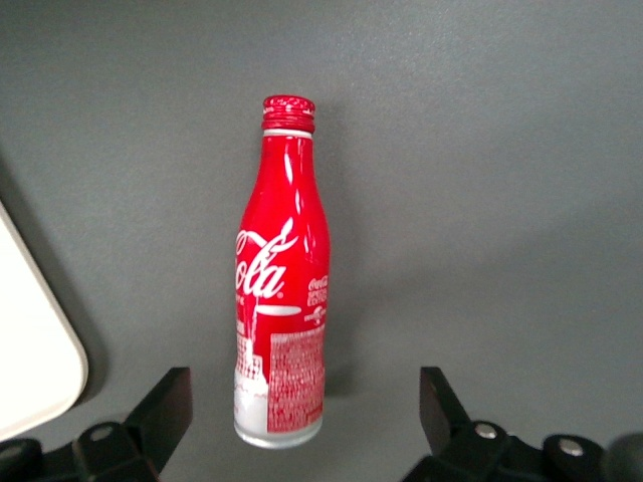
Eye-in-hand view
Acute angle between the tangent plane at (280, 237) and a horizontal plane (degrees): 10
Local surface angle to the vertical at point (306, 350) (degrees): 51
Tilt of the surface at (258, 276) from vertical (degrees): 72
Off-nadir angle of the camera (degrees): 6
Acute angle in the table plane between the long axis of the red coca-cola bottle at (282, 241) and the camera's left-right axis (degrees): 88
